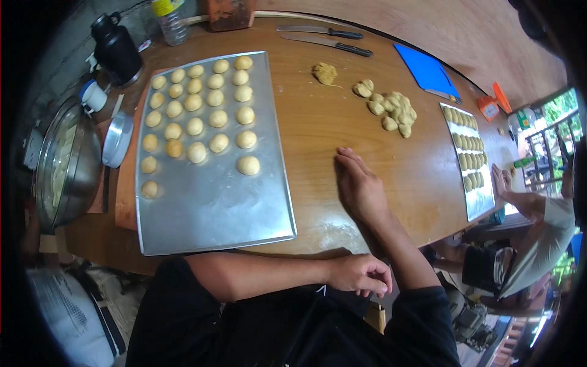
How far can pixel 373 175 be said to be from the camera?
348 mm

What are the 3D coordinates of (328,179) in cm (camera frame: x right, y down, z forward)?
(5.5, -1.0, 38.5)

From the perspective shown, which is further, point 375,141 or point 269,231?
point 375,141

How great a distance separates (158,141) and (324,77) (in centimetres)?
41.9

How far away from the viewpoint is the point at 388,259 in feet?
1.175

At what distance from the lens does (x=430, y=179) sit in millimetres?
448

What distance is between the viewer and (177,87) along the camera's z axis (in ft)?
1.051

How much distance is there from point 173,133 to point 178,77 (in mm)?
165

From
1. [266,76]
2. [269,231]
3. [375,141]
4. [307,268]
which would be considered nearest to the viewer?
[307,268]

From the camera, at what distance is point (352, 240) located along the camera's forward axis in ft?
1.232

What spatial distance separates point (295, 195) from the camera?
0.359 metres

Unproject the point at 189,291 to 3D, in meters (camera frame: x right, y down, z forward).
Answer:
(-0.188, 0.178, 0.234)

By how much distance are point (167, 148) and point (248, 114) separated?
177 millimetres

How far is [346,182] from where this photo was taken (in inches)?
14.65

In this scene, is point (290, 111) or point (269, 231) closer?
point (269, 231)

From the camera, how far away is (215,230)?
1.007ft

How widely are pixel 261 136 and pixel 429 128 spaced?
51.4 cm

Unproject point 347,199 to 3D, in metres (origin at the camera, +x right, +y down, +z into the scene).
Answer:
(0.091, 0.031, 0.368)

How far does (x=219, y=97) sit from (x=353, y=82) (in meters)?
0.355

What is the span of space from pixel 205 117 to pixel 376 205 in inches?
15.26

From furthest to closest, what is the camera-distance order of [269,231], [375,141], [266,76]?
[375,141] > [266,76] > [269,231]

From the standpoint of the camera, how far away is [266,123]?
1.177ft
